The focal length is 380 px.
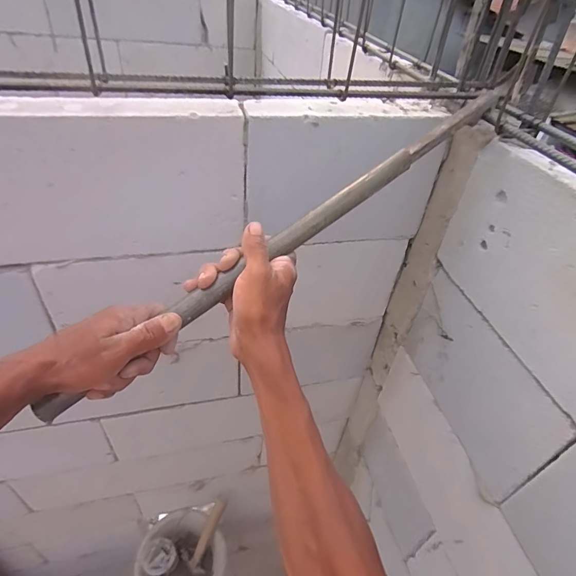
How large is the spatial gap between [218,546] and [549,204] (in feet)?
4.152

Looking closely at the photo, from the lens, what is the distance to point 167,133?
0.467 m

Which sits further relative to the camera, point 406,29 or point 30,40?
point 30,40

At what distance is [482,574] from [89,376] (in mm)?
628

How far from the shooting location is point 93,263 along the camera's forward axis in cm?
55.1

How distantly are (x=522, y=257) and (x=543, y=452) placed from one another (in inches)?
9.21

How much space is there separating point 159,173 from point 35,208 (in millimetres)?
163

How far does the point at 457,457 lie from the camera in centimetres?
61.1

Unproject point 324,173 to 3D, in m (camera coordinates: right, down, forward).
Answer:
(0.053, -0.165, 0.549)

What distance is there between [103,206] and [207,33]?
148.3 cm

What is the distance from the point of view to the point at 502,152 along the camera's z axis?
0.480 m

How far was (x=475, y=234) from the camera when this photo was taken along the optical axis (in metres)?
0.529

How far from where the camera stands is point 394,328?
0.763 m

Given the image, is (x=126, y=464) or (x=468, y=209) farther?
(x=126, y=464)

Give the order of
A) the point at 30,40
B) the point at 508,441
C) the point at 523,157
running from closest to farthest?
the point at 523,157 < the point at 508,441 < the point at 30,40

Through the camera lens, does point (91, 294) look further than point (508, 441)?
Yes

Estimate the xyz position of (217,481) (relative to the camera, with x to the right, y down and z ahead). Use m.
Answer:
(-0.210, 0.573, 1.135)

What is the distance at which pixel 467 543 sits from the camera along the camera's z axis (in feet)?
1.962

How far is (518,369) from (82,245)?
1.962 ft

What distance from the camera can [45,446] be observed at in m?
0.801

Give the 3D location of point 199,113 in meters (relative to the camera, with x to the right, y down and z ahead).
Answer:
(-0.108, -0.212, 0.465)

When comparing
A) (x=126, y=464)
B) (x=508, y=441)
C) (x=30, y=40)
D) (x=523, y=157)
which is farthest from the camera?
(x=30, y=40)

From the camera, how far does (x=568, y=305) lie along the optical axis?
1.334 feet
